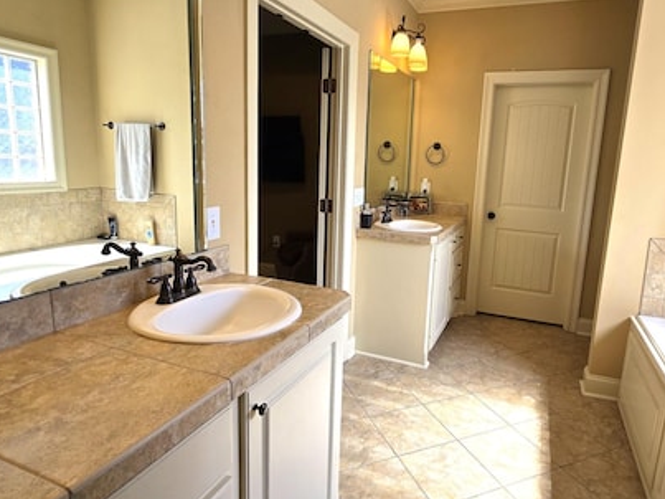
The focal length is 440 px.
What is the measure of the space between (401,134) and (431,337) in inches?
64.9

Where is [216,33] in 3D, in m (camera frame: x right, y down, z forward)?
(-0.41, -0.78, 1.59)

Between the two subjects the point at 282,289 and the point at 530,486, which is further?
the point at 530,486

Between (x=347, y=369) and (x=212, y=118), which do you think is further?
(x=347, y=369)

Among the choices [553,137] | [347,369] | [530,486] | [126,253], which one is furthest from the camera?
[553,137]

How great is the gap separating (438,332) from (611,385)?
1.13 m

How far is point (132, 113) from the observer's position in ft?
4.64

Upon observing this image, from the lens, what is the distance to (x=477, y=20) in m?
3.38

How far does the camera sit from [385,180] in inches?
131

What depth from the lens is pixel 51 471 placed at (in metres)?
0.69

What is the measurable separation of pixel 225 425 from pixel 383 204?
254 cm

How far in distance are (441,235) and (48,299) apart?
2.19 m

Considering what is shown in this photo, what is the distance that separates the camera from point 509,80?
336 centimetres

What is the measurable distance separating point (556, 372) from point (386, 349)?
1151mm

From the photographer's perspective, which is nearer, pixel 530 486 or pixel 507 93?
pixel 530 486

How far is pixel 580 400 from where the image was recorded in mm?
2496

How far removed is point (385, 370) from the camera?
9.38 ft

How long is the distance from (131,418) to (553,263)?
11.7 feet

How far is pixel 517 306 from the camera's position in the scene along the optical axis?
378 centimetres

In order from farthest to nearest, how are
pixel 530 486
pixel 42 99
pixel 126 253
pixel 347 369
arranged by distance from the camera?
pixel 347 369
pixel 530 486
pixel 126 253
pixel 42 99

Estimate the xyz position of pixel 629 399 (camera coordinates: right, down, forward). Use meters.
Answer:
(1.59, 0.80, 2.22)

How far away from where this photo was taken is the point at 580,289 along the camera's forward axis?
135 inches

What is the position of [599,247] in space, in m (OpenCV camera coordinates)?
(2.15, -0.02, 3.30)
